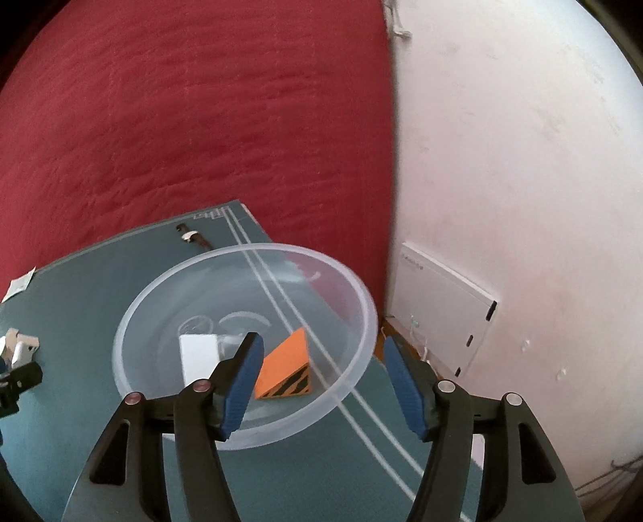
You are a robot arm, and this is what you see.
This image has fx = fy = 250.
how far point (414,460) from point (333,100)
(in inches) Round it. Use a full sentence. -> The distance from point (414,460) to point (333,100) is 29 in.
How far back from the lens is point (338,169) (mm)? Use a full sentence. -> From where the picture was taken, point (338,169) is about 661 mm away.
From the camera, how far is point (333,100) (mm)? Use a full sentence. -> Point (333,100) sits 555 mm from the camera.
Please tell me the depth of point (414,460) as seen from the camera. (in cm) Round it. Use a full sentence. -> The z-distance from the camera to point (414,460) is 11 cm.
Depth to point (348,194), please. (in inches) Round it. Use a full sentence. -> The depth of point (348,194) is 28 in.
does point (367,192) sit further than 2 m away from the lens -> Nope
